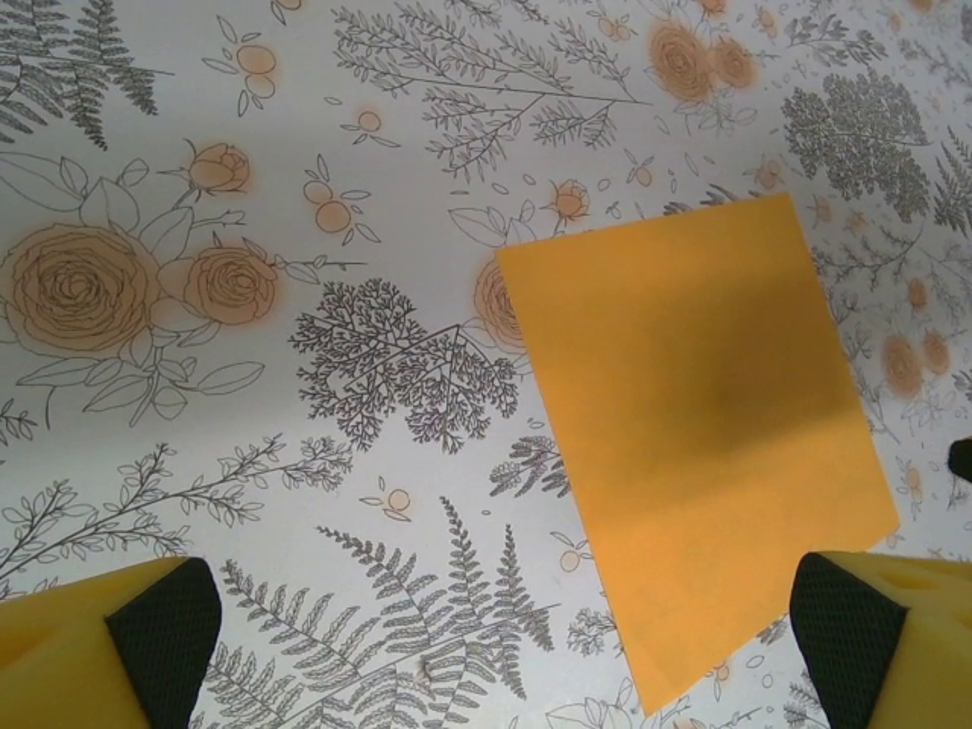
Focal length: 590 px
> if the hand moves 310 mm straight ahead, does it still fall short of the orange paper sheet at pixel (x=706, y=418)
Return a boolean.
False
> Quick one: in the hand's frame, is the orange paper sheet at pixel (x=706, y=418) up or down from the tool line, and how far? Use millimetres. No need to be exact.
Down by 70 mm
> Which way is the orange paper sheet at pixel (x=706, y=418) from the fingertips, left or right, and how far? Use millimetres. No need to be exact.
Right by 97 mm
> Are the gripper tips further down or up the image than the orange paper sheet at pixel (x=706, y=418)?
Down
